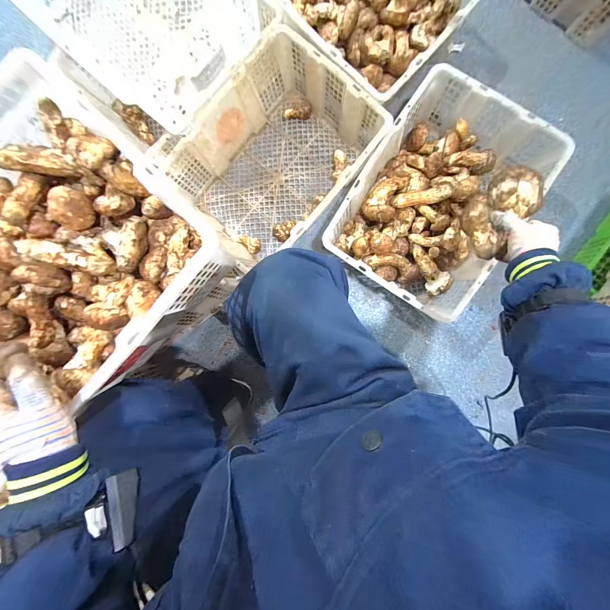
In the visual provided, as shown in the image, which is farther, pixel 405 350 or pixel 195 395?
pixel 405 350

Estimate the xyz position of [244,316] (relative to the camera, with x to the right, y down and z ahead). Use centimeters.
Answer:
(-8.3, 1.5, 39.6)

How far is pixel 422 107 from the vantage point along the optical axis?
2.372 ft

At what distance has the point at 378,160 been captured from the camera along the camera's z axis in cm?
65.8

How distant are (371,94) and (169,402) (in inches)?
29.29

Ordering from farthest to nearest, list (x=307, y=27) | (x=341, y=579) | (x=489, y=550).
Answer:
(x=307, y=27)
(x=341, y=579)
(x=489, y=550)

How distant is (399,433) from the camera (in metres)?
0.165

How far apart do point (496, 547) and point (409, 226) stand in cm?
69.9

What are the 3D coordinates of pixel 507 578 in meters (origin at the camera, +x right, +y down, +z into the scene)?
(0.076, 0.103, 0.108)

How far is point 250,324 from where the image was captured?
388 millimetres

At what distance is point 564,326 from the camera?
0.327m

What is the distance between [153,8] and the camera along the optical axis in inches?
25.41

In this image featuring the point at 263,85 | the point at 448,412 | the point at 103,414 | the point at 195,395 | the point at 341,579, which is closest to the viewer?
the point at 341,579

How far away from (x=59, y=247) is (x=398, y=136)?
0.694m

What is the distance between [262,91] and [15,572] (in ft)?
2.995

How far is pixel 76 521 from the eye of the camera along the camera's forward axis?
0.891 ft

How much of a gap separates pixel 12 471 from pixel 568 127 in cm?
121.5

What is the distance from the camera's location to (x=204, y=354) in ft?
2.724

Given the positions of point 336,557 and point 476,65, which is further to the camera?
point 476,65

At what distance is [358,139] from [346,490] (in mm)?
810

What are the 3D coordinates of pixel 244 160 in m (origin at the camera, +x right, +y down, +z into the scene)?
(-0.168, -0.403, 0.804)

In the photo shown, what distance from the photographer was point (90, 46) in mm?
660

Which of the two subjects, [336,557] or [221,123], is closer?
[336,557]
